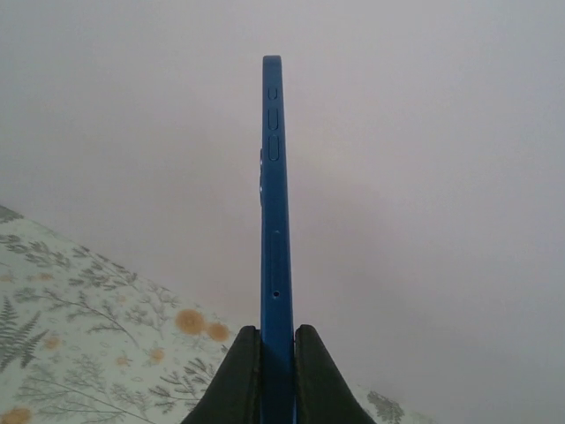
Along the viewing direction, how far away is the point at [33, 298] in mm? Roughly 446 millimeters from the viewpoint.
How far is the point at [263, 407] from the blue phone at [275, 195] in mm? approx 56 millimeters
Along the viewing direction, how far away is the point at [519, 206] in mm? Roughly 371 millimeters from the viewpoint.
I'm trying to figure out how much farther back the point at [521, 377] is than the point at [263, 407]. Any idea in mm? About 402 millimeters further away.
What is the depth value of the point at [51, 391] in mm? Somewhere near 380 millimeters.
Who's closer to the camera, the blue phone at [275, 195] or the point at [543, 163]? The blue phone at [275, 195], by the look of it.
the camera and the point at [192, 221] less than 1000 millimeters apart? yes
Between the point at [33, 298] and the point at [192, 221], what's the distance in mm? ~209 millimeters
